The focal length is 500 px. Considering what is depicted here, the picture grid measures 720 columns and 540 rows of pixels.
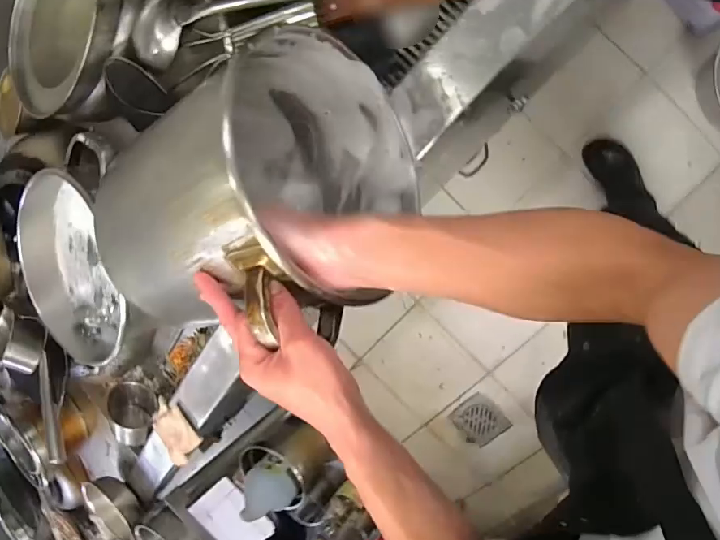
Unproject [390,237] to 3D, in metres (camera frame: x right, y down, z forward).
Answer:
(0.022, -0.023, 0.362)

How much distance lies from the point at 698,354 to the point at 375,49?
514mm

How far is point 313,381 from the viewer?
357 millimetres

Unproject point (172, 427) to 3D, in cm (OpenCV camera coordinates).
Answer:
(-36.9, 29.5, 88.8)

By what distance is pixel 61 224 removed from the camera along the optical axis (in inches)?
25.67

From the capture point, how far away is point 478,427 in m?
1.500

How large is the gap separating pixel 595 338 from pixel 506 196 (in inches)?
29.96

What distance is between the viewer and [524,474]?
1472 mm

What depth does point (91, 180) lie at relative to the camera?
556mm

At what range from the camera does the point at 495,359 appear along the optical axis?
1.431 meters

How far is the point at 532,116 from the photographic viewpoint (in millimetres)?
1137

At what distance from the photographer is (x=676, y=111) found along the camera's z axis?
1030mm

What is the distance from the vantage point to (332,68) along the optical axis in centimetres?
49.8

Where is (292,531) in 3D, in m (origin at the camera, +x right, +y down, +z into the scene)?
(-0.351, 1.193, 2.091)
